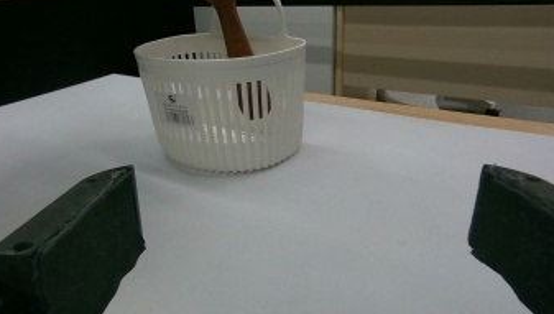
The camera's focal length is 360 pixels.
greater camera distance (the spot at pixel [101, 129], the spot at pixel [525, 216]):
the spot at pixel [101, 129]
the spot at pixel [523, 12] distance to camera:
112.4 cm
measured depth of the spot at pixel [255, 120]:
29.6 cm
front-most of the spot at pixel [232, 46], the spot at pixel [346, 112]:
the spot at pixel [232, 46]
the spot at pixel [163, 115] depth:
30.7 cm
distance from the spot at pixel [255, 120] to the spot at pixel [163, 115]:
8.1 cm
